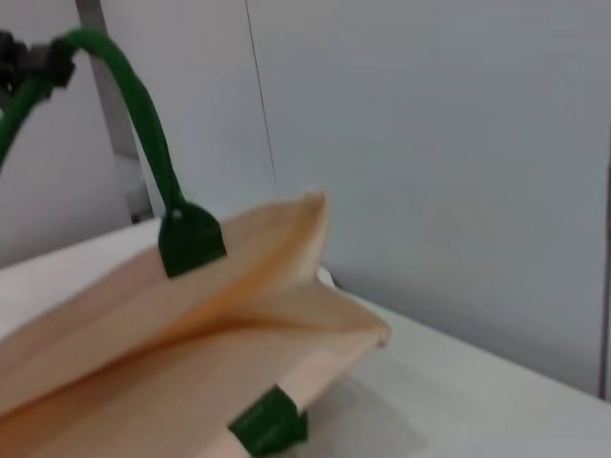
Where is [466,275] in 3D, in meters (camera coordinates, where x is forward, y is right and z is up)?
(0.526, 0.140, -0.041)

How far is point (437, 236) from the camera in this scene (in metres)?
0.534

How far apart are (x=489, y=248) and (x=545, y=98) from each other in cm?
13.9

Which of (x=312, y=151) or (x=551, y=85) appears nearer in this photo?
(x=551, y=85)

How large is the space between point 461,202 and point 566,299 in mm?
112

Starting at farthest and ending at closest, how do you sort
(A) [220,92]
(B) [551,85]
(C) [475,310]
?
(A) [220,92] > (C) [475,310] > (B) [551,85]

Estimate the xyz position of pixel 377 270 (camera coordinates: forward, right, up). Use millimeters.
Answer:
(619, 70, -43)

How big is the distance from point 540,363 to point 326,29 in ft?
1.151

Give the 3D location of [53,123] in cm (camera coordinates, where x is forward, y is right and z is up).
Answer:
(88.9, -39.3, 16.3)

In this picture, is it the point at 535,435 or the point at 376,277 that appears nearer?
the point at 535,435

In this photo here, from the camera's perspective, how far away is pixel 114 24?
90.2 centimetres

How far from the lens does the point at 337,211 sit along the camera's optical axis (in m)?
0.625

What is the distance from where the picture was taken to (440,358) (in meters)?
0.519

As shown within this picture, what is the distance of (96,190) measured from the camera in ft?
3.126

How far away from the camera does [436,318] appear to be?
570 mm

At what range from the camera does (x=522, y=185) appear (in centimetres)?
44.4

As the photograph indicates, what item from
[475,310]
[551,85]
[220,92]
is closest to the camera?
[551,85]

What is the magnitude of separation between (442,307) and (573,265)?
152mm

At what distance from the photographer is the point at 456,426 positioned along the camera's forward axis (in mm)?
439

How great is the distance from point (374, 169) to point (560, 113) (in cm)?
19.5

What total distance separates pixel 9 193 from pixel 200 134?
0.307m

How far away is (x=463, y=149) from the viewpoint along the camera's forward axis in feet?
1.550

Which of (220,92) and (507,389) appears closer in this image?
(507,389)
